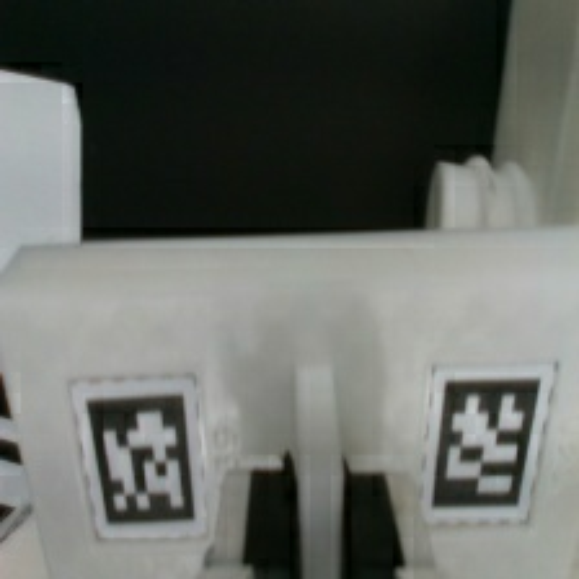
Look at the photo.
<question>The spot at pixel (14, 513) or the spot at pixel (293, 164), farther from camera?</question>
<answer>The spot at pixel (14, 513).</answer>
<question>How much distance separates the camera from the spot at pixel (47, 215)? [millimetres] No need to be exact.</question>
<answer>169 mm.</answer>
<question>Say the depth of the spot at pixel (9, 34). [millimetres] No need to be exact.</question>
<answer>163 mm.</answer>
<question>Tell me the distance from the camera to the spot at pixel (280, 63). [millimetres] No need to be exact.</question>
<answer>153 mm.</answer>
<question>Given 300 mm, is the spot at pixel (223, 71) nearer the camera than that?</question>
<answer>Yes.</answer>
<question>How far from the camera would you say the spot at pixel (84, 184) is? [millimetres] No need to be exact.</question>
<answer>167 mm.</answer>
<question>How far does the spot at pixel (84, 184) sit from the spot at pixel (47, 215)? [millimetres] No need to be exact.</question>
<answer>18 mm.</answer>
